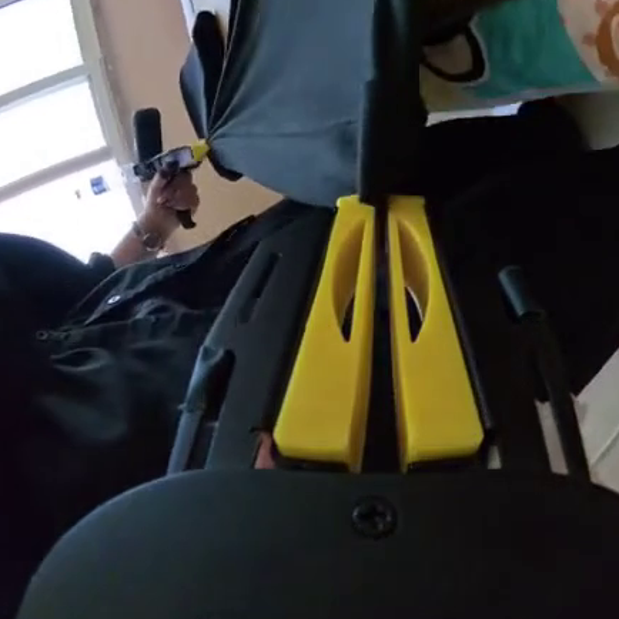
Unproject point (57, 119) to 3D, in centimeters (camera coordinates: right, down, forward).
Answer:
(-108.4, -71.0, 137.4)

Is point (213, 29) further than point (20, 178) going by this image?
No

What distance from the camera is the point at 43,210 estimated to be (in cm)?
147.8

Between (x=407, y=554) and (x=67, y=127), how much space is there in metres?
1.854

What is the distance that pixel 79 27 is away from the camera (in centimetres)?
123.3

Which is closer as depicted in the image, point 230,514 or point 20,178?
point 230,514

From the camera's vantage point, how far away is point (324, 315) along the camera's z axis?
8.4 centimetres

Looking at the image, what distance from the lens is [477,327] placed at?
77mm

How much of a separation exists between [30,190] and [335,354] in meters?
1.858

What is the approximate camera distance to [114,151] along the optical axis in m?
1.453

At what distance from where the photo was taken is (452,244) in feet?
0.307

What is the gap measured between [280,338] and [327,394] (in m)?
0.015

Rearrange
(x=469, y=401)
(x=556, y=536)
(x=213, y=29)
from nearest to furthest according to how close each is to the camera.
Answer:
1. (x=556, y=536)
2. (x=469, y=401)
3. (x=213, y=29)

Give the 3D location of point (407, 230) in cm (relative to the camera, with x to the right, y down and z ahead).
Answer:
(2.6, -2.1, 10.3)

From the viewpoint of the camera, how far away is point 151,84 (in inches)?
51.75

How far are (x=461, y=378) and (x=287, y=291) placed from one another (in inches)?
1.61

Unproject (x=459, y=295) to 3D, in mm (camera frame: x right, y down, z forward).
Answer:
(32, -2, 82)

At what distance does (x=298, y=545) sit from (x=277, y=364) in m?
0.034

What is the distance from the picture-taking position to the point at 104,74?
1.261 metres

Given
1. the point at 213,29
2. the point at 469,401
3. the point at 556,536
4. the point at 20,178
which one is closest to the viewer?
the point at 556,536

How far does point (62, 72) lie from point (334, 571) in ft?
6.164

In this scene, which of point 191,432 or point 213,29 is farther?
point 213,29

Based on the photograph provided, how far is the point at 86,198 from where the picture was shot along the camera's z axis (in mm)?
1499
